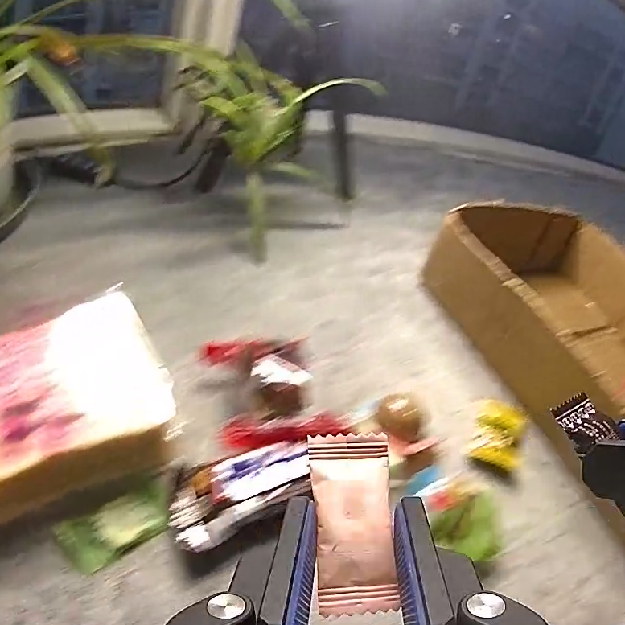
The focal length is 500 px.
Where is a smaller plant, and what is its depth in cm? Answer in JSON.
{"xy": [256, 131], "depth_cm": 28.0}
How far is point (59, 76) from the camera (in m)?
0.323
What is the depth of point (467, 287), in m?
0.286
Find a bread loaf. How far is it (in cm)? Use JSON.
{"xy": [43, 405], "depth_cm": 16.1}
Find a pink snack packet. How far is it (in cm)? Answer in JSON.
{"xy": [351, 521], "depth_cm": 11.8}
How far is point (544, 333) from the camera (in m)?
0.240
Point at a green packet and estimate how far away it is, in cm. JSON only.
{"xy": [115, 525], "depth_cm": 17.0}
